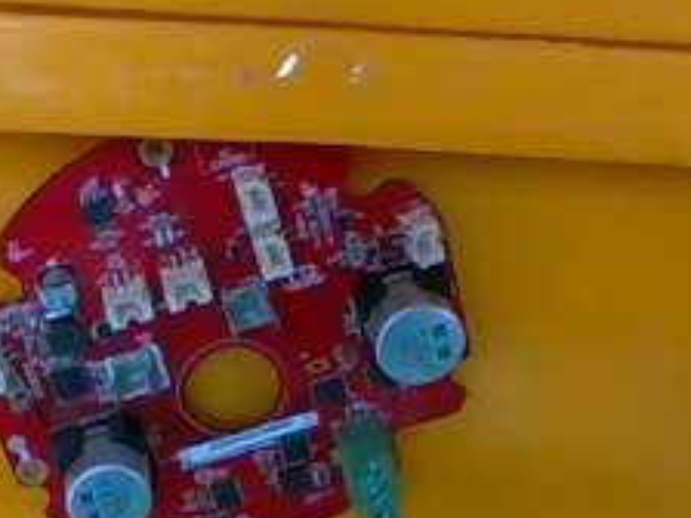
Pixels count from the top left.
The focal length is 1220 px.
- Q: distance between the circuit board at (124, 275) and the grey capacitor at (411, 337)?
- It comes to 2.1 inches.
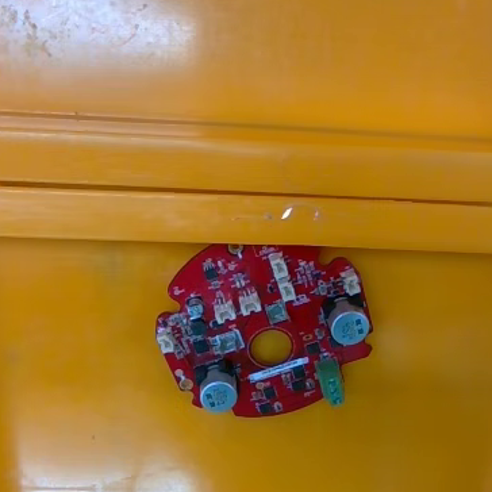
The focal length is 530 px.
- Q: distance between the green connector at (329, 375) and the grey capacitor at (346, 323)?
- It comes to 1.2 inches.
